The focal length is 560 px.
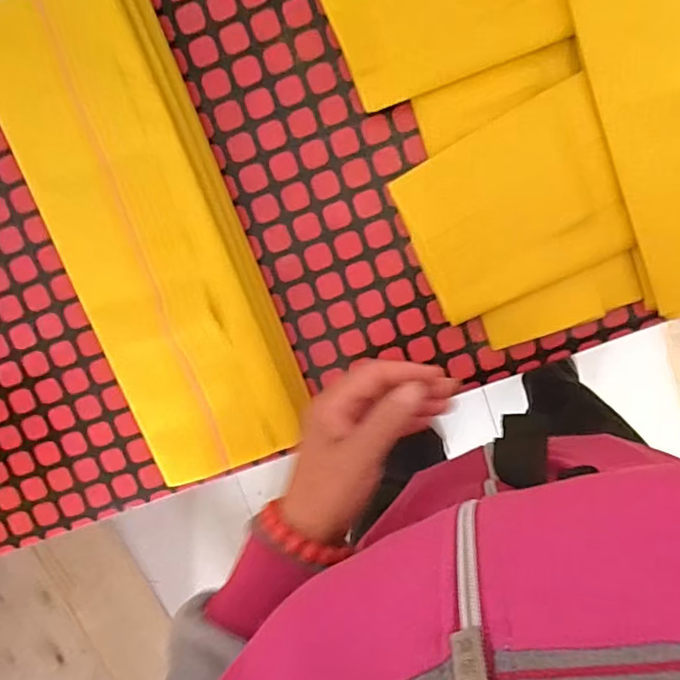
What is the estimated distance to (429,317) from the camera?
452mm

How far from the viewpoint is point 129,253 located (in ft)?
1.47

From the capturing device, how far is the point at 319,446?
323mm

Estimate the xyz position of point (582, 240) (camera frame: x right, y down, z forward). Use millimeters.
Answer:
(186, -75, 411)

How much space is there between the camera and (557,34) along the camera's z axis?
0.41 meters

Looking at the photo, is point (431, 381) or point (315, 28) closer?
point (431, 381)

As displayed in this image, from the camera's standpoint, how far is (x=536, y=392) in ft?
3.48

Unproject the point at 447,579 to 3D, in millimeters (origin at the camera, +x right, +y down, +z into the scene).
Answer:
(41, 90, 201)

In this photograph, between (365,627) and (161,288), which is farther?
(161,288)

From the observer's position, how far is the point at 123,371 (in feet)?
1.52

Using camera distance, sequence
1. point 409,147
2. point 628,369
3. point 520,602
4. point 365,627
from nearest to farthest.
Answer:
point 520,602, point 365,627, point 409,147, point 628,369

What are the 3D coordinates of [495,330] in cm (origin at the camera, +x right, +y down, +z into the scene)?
(12.8, -0.7, 44.2)

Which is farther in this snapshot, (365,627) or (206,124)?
(206,124)

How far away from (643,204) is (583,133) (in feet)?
0.22

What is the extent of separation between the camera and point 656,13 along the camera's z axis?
14.99 inches

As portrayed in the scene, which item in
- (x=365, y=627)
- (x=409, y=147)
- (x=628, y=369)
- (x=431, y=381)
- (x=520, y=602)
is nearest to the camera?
(x=520, y=602)

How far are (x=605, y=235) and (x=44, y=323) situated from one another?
0.46m

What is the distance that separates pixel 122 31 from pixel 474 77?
0.842 ft

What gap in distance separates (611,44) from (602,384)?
0.93 meters

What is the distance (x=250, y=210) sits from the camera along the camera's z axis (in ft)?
1.56

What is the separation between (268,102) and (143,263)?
0.16 metres

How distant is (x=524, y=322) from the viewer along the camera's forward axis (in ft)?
1.43

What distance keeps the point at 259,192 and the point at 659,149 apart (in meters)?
0.30
